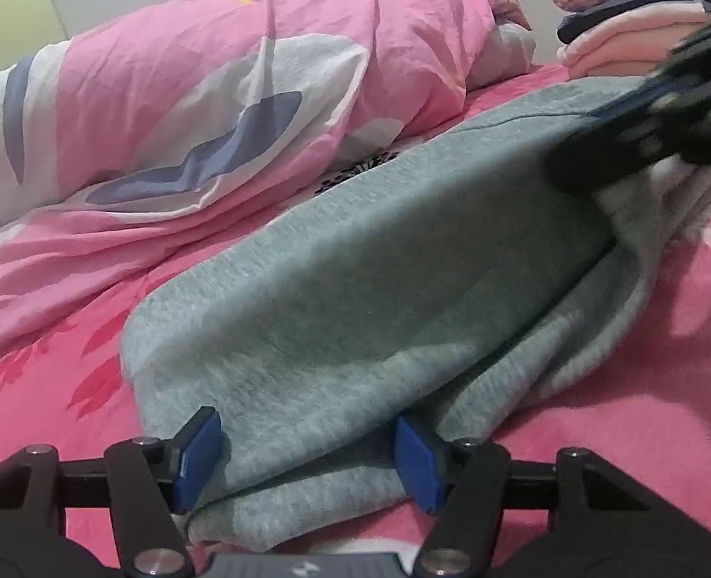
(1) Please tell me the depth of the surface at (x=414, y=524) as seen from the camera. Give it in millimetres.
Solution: 132mm
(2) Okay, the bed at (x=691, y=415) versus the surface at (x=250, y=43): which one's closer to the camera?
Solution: the bed at (x=691, y=415)
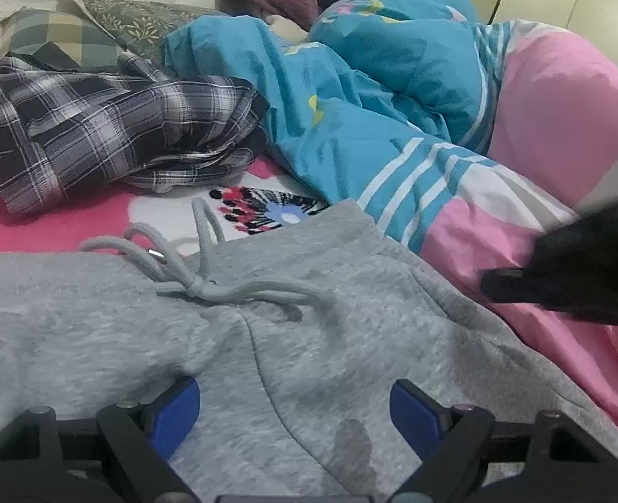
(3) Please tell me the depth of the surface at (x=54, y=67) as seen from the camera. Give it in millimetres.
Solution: 364mm
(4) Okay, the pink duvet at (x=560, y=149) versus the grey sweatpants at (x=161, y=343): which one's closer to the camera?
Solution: the grey sweatpants
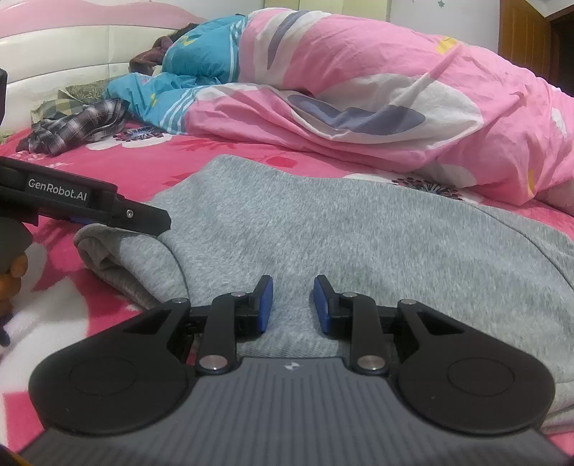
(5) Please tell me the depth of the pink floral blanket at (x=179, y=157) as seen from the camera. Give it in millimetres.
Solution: 399mm
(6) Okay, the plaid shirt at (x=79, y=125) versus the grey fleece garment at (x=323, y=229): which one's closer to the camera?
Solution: the grey fleece garment
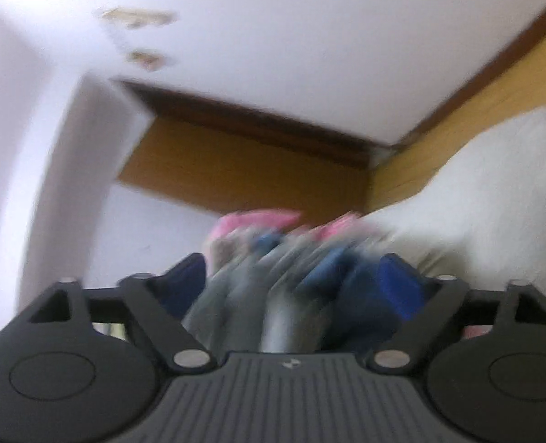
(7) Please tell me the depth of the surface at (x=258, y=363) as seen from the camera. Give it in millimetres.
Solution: 60mm
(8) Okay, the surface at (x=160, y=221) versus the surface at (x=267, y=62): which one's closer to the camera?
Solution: the surface at (x=267, y=62)
